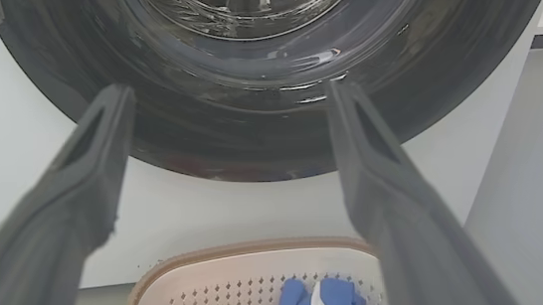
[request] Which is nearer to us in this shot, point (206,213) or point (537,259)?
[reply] Point (206,213).
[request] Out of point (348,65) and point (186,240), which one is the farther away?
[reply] Point (186,240).
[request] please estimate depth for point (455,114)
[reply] 58.3 centimetres.
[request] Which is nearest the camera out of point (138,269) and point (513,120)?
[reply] Point (138,269).
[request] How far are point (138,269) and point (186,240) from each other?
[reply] 7.6 centimetres.
